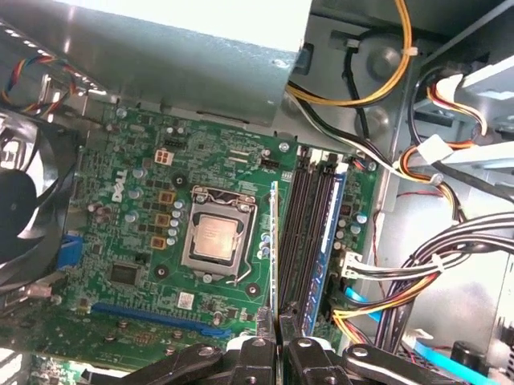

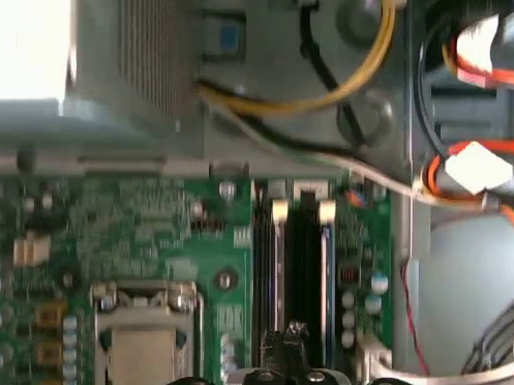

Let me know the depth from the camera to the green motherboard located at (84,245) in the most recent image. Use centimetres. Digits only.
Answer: 19.6
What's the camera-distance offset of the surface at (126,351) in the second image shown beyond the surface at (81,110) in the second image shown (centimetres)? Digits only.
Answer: 12.5
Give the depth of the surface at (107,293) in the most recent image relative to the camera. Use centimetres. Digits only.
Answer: 19.3
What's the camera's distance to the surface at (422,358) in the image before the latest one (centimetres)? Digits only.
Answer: 22.9
